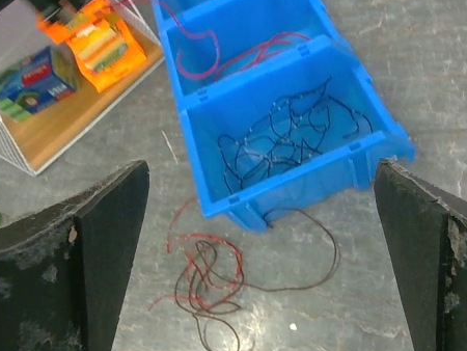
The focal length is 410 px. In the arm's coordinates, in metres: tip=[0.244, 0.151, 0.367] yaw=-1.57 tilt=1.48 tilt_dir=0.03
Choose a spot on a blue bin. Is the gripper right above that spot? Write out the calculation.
Blue bin: at (252, 170)
Going straight down, the gripper lands at: (353, 314)
Error right in the picture ≈ -0.109 m
Error up in the picture ≈ 0.181 m
Picture right, in the arm's axes = (cos(yaw), sin(yaw)) = (cos(-1.57), sin(-1.57)) = (0.001, -1.000)
Picture up, in the arm's axes = (-sin(yaw), cos(yaw)) = (1.000, 0.001)
Move = error right * picture right + error up * picture up = -0.109 * (0.001, -1.000) + 0.181 * (1.000, 0.001) = (0.181, 0.109) m
New position = tip + move = (0.244, 0.151) + (0.181, 0.109) = (0.425, 0.260) m
Length of the move = sqrt(0.181^2 + 0.109^2) = 0.211 m
Lined up (within 0.02 m)? 0.211 >= 0.02, so no
